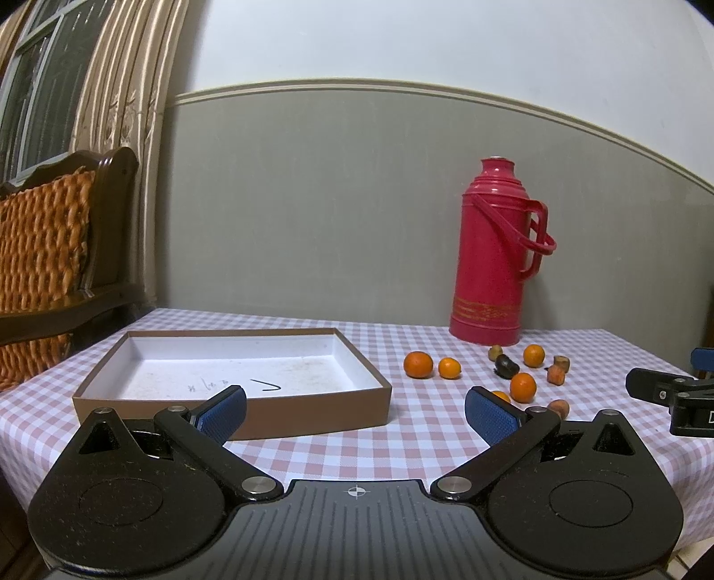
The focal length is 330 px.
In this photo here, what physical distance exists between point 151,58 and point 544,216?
3.308 ft

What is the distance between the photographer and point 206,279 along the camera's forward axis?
2.474 feet

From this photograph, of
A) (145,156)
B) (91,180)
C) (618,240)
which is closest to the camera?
(91,180)

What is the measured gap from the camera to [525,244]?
514mm

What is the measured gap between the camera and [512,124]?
0.657m

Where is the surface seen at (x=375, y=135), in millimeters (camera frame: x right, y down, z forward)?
(41, -384, 677)

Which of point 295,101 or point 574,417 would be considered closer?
point 574,417

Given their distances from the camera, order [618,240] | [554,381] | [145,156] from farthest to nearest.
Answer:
[618,240] → [145,156] → [554,381]

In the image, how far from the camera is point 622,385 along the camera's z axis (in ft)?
1.351

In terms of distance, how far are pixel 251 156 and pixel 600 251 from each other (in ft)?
3.012

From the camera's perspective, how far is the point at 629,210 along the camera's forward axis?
68.2 cm

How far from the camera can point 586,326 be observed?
754mm

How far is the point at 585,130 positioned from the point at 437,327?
680mm

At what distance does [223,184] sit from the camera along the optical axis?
70.5cm

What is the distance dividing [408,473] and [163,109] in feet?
2.969

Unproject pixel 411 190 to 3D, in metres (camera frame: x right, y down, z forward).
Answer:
(0.118, -0.260, 0.701)

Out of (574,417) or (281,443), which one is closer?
(281,443)

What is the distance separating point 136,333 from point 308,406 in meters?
0.306

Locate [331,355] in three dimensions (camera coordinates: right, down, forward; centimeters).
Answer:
(-4.1, 7.4, 51.6)

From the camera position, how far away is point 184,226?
72.7cm

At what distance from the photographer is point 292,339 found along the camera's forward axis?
496 millimetres

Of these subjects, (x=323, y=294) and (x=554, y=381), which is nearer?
(x=554, y=381)

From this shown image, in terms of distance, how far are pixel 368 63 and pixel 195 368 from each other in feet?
2.486
